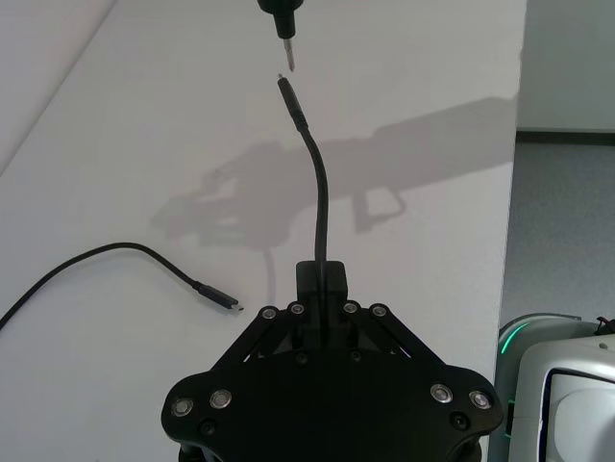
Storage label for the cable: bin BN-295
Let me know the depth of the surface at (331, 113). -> 36.7 cm.
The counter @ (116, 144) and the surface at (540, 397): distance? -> Somewhere around 80.5 cm.
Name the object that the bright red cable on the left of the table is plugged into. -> The cable is black, and its visible end isn't plugged in.
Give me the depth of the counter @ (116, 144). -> Maybe 37.1 cm.
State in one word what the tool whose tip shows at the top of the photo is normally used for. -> Screwdriving
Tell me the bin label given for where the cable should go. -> The cable should go in bin BN-295.
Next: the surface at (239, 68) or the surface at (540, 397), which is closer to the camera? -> The nearer one is the surface at (239, 68).
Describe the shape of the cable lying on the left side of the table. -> Curved, like an arch
